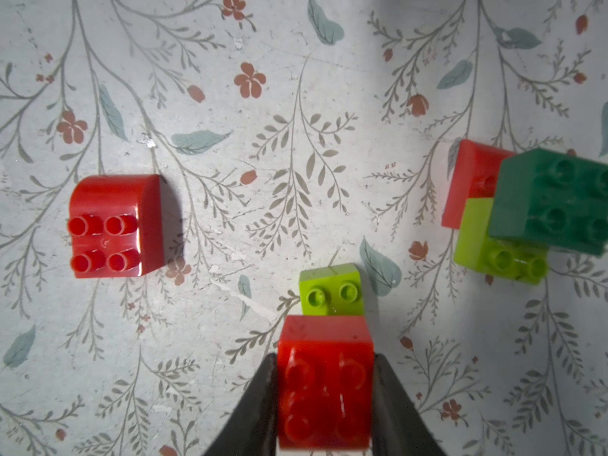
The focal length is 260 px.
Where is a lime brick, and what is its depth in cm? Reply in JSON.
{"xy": [330, 291], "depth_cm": 12.9}
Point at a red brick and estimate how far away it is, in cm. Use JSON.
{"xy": [325, 391], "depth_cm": 8.6}
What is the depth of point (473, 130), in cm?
14.6
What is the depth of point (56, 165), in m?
0.134
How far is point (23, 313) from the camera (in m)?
0.139
